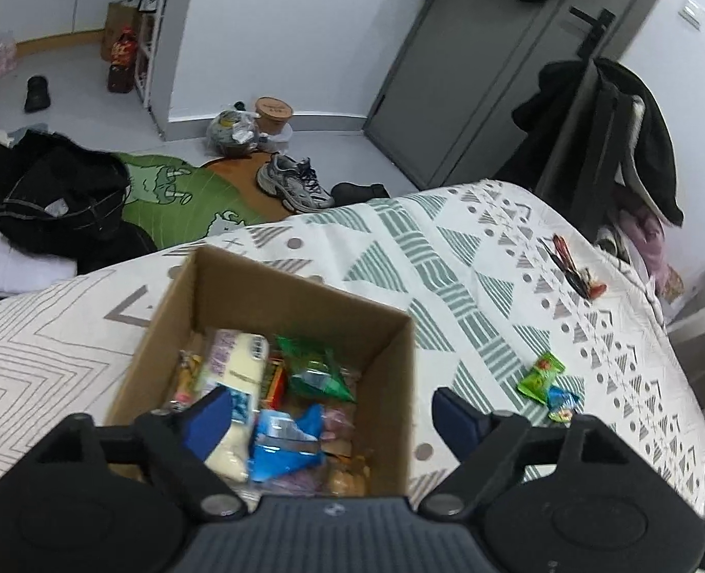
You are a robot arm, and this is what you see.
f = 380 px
Question: How much distance separates the camera from point <255, 464>?
[a] 20.6cm
[b] 13.9cm
[c] 9.3cm
[d] 30.6cm
Answer: a

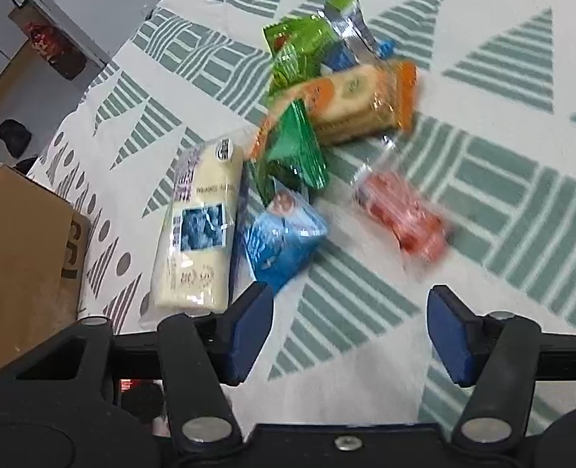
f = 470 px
Question: How much distance separates the camera from point <320, 25>?
[a] 43.5cm
[b] 26.1cm
Answer: b

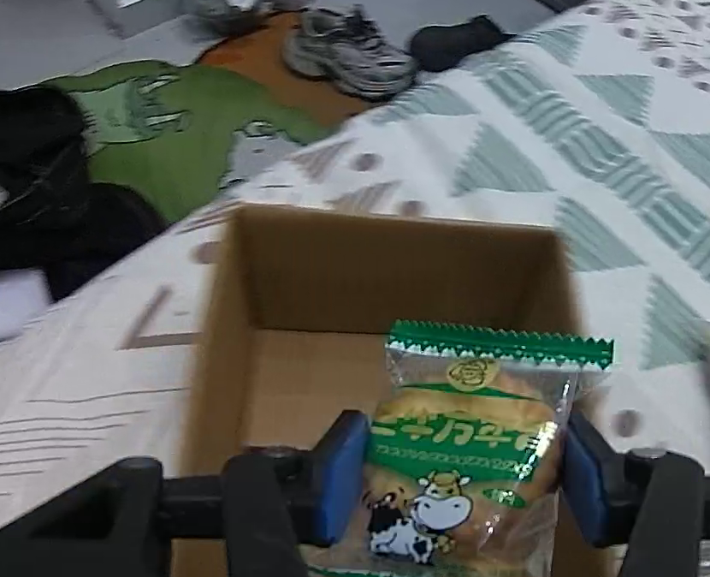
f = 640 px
Question: How much distance separates the camera from point <413, 204>?
[a] 19.7cm
[b] 40.6cm
[c] 9.6cm
[d] 4.7cm
Answer: b

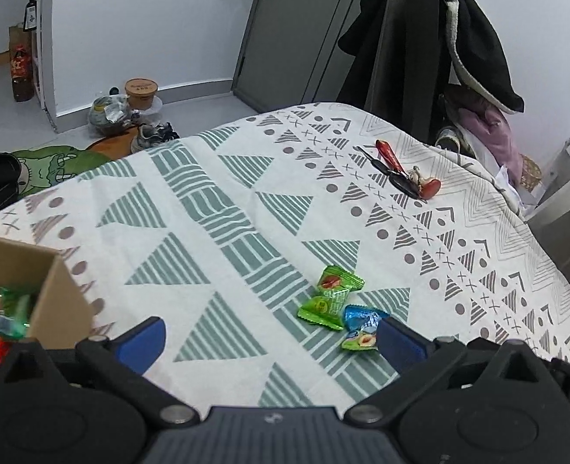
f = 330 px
Question: How much distance separates the camera from point <495, 48>?
[a] 26.2cm
[b] 54.2cm
[c] 37.7cm
Answer: b

